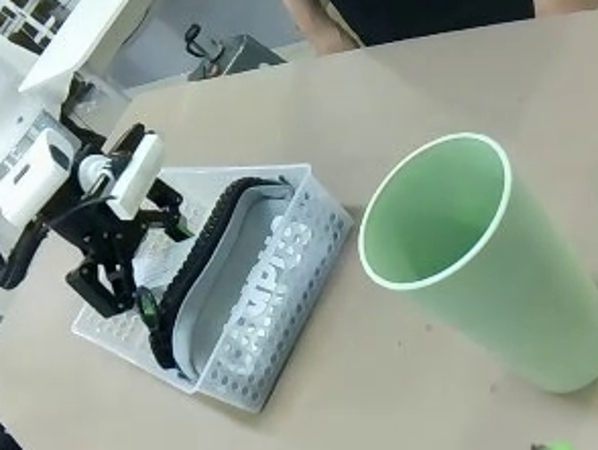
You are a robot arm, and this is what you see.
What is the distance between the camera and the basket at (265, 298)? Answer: about 58.3cm
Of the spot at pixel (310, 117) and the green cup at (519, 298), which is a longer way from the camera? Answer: the spot at pixel (310, 117)
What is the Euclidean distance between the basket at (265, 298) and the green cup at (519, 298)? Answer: about 28.4cm
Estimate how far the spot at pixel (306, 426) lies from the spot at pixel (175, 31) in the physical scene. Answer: about 370.3cm
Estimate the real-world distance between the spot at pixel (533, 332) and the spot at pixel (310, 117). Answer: about 48.2cm
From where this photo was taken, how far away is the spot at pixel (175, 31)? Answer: about 397.5cm
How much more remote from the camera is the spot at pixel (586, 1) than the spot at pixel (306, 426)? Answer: about 10.7cm
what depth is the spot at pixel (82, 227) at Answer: about 64.0cm
